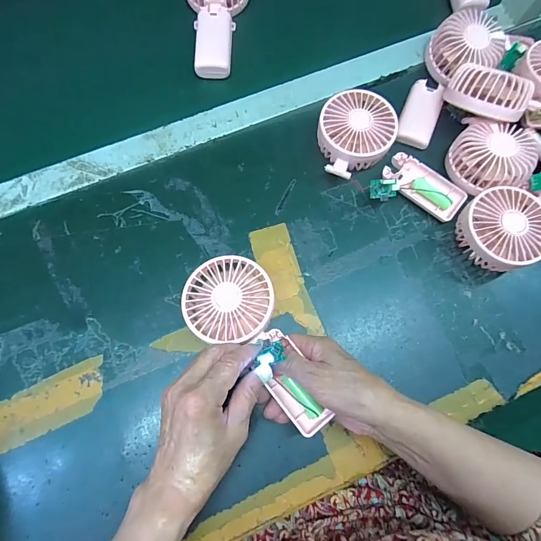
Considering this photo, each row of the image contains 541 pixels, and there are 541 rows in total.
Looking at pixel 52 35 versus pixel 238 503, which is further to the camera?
pixel 52 35

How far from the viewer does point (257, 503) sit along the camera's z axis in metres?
0.322

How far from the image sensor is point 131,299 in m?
0.371

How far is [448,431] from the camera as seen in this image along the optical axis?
27.7 centimetres

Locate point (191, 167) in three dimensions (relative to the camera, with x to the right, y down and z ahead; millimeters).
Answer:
(-95, -123, 416)

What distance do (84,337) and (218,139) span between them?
0.890 feet

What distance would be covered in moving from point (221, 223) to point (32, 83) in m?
0.319

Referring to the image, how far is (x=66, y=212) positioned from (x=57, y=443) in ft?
0.795

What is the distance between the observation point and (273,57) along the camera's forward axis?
22.10 inches

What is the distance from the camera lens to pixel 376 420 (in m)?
0.273

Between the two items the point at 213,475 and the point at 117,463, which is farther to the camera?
the point at 117,463

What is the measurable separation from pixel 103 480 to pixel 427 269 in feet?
1.288

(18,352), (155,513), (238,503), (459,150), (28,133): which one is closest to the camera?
(155,513)

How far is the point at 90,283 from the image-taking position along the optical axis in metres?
0.376

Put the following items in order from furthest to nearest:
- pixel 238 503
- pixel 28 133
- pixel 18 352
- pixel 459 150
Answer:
pixel 28 133 > pixel 459 150 > pixel 18 352 > pixel 238 503

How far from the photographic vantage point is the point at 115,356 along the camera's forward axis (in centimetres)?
35.6

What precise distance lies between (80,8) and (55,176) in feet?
0.869

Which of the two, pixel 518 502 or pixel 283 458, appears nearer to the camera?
pixel 518 502

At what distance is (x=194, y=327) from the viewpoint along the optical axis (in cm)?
32.2

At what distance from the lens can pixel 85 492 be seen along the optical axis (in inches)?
12.81

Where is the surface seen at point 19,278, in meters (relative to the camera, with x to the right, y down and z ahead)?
(-0.273, 0.009, 0.377)

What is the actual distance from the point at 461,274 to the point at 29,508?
49.0 cm

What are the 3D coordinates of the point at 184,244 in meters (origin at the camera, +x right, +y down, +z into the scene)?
(-0.097, -0.029, 0.390)
